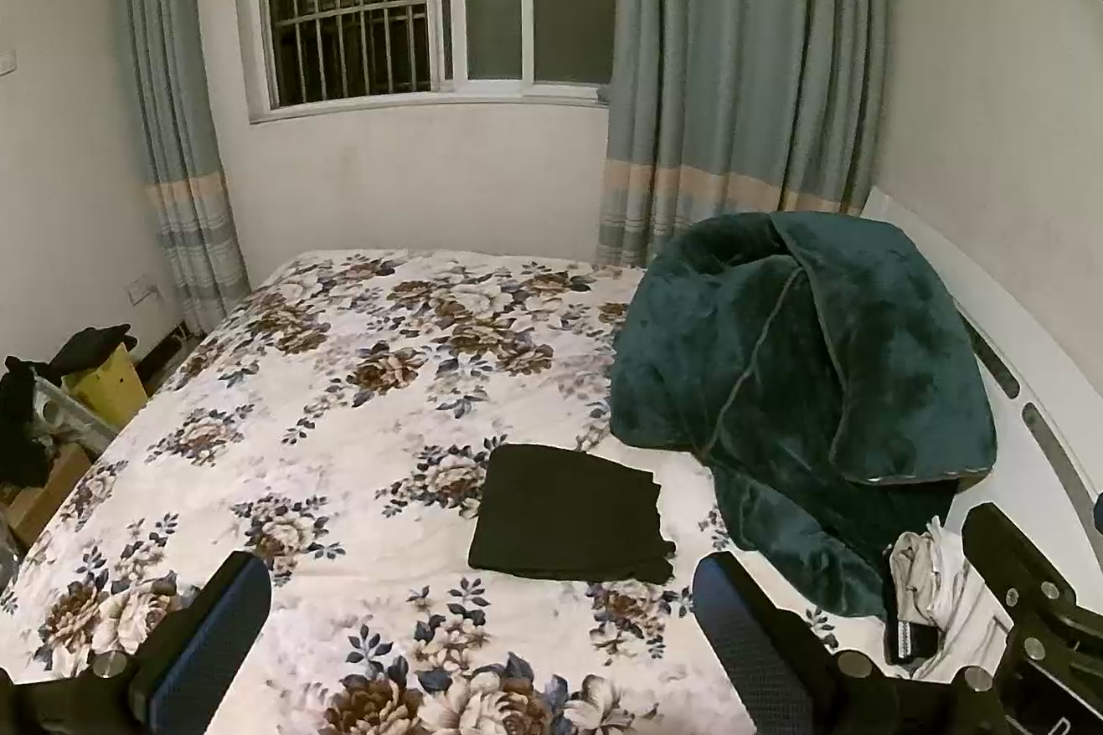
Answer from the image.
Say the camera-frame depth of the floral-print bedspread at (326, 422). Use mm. 1041 millimetres.
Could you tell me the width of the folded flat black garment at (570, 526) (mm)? 316 millimetres.
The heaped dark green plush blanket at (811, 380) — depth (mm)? 827 millimetres.
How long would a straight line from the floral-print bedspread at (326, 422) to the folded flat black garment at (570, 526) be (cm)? 54 centimetres.
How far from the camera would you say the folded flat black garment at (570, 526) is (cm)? 84 centimetres.
